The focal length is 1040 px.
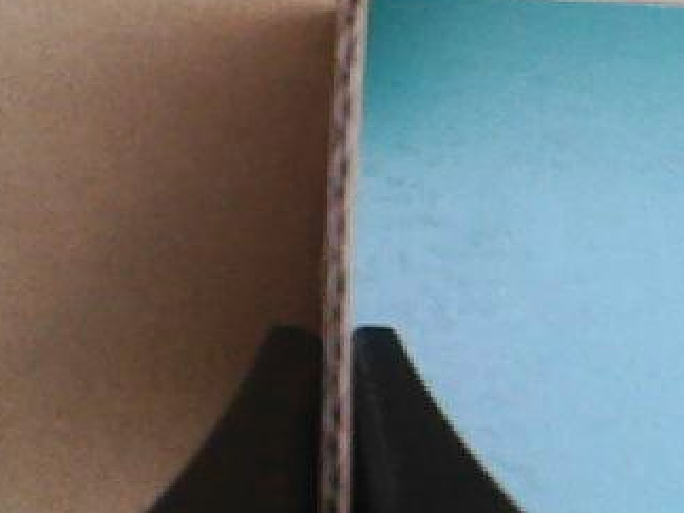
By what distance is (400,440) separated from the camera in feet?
0.310

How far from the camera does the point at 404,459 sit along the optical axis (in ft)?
0.302

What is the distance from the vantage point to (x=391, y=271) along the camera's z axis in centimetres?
26.0

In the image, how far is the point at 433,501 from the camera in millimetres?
86

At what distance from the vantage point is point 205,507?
8.4 cm

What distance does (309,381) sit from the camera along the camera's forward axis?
105mm

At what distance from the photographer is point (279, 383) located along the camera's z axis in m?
0.104

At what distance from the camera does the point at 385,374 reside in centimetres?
10.8

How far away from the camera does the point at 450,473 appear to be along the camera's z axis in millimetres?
90
